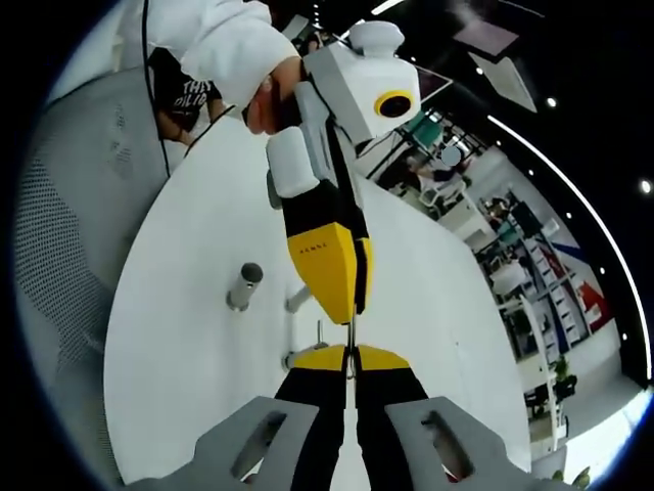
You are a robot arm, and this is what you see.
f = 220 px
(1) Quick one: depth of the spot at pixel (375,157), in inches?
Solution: 80.0
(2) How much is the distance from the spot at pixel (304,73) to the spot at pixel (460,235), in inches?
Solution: 145.2
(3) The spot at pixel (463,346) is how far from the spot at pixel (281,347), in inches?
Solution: 17.1
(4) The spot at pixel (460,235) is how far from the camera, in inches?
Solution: 126.1
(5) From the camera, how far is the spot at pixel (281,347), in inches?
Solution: 8.0
